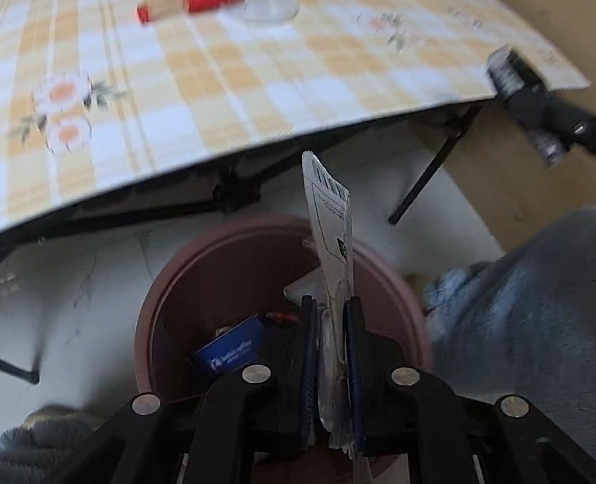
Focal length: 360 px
[request] What's the depth to the brown bin @ column 191, row 292? Answer in a sentence.
[reply] That's 34 cm.
[request] the depth at the pale floor @ column 39, row 292? Tell me briefly.
[reply] Depth: 55 cm.
[request] Relative to the camera, is the point at column 53, row 152 nearer than the point at column 288, row 66? Return a boolean.
[reply] True
[request] What's the as-the-crow-flies distance from the pale floor @ column 39, row 292 to the brown bin @ column 191, row 292? Tell me briefly.
[reply] About 45 cm.
[request] Between the point at column 540, row 117 and the point at column 172, row 321, what's closest to the camera? Answer in a sentence.
[reply] It looks like the point at column 540, row 117 is nearer.
[request] depth from camera for the point at column 33, row 173
Answer in a sentence.
[reply] The point at column 33, row 173 sits about 14 cm away.
